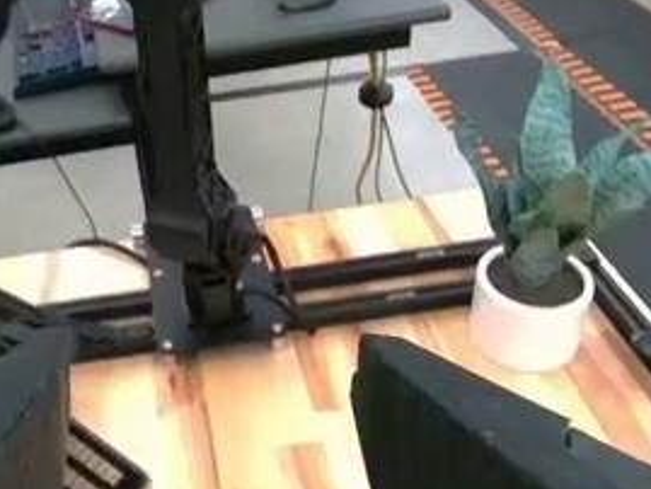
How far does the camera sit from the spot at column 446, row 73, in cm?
315.5 centimetres

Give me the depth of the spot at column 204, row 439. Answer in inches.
27.4 inches

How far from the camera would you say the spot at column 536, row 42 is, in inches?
131.8 inches

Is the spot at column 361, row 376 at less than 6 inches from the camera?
yes

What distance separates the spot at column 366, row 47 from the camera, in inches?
42.5 inches

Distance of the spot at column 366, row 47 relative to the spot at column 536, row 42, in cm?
245.2 centimetres

